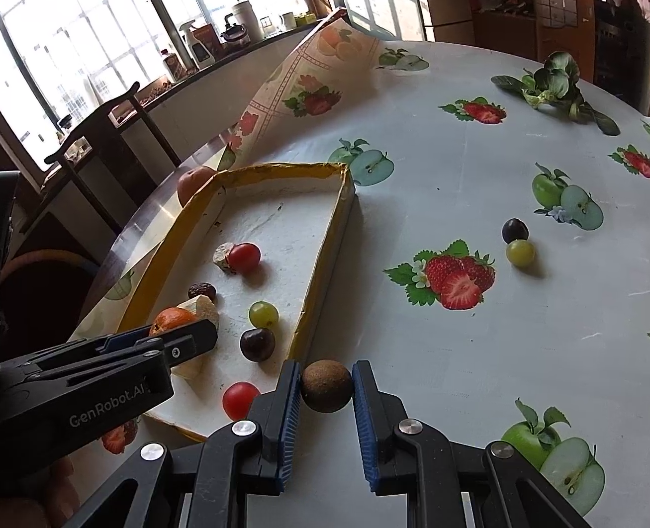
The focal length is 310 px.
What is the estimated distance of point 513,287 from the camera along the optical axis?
0.219 m

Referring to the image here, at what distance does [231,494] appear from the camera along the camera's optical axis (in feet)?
0.155

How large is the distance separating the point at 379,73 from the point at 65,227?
1181 mm

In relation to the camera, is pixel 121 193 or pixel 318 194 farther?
pixel 121 193

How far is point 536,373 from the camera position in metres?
0.168

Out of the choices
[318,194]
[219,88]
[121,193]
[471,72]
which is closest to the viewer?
[318,194]

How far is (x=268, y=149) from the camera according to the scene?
446mm

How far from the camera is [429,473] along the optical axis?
0.054 meters

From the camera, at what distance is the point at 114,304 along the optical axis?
0.307m

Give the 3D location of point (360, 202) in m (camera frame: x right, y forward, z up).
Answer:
(0.039, 0.331, 0.068)

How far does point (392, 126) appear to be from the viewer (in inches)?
14.76

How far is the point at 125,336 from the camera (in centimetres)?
15.4

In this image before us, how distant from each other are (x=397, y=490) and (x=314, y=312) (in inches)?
7.02

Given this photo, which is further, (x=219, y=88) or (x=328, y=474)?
(x=219, y=88)

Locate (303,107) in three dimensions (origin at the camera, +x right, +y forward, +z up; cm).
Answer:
(-3.5, 45.6, 25.8)

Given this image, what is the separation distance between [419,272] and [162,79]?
1383mm

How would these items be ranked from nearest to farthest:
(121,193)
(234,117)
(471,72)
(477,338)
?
1. (477,338)
2. (471,72)
3. (121,193)
4. (234,117)

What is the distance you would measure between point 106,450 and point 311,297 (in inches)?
11.03

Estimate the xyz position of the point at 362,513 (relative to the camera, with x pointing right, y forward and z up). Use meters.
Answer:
(0.024, 0.142, -0.153)

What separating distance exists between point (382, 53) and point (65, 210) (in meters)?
1.166

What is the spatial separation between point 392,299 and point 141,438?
27.0 cm

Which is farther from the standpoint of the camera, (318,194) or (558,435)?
(318,194)

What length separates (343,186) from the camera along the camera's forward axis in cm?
29.5
